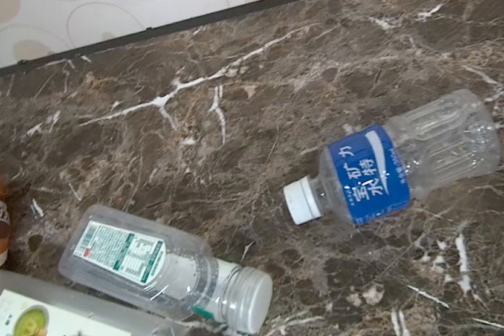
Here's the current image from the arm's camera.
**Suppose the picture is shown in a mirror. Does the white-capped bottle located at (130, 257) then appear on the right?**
Yes

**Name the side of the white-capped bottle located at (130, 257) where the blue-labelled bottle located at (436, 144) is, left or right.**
Right

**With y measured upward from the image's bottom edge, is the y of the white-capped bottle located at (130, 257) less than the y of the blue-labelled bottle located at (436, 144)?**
Yes

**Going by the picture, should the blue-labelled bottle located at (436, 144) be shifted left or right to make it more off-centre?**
Right

